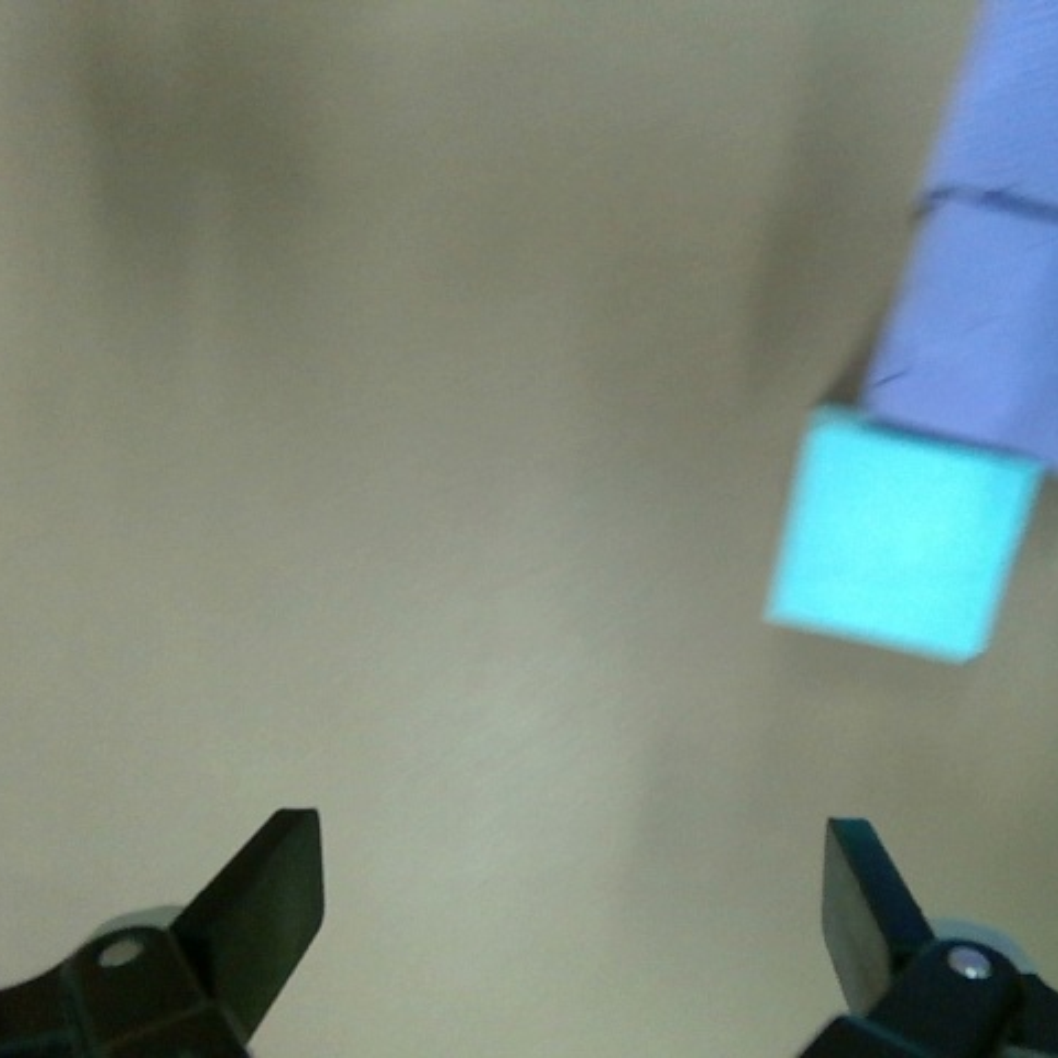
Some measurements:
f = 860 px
What width must the gripper clear to close on the light blue block near (902, 530)?
[1] 3.8 cm
[2] 6.4 cm
[2]
Checking: how far is the light blue block near (902, 530) from my camera right now?
[1] 15.9 cm
[2] 10.5 cm
[3] 24.2 cm
[4] 36.7 cm
[3]
